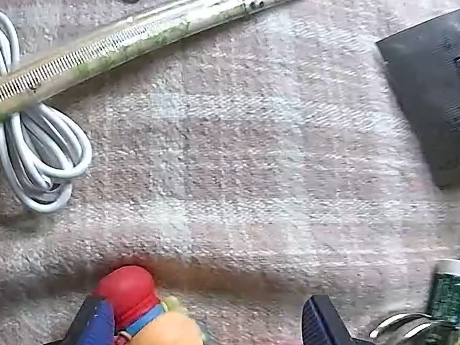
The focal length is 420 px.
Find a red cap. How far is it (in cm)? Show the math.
Pixel: (127, 286)
Opposite edges: (114, 270), (141, 315)
Span in the image = sqrt((141 - 114)^2 + (315 - 270)^2) = 52 px
Actual span ≈ 1.7 cm
Distance = focal length * actual span / span in the image = 420 * 1.7 / 52 = 13.7 cm
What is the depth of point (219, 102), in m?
0.156
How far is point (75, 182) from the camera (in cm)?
13.9
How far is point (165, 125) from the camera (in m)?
0.149
